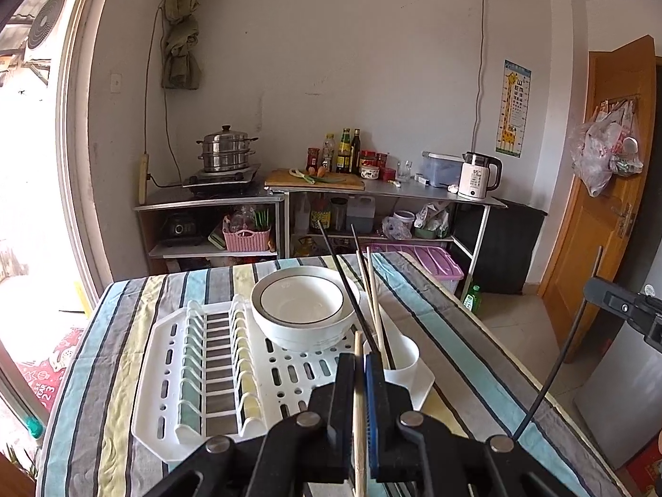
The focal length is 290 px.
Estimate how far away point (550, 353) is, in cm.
146.1
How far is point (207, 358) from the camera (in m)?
0.37
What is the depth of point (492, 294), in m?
1.99
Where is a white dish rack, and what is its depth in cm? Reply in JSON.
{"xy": [213, 375], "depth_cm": 34.7}
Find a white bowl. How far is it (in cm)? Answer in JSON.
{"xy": [297, 309], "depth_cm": 42.2}
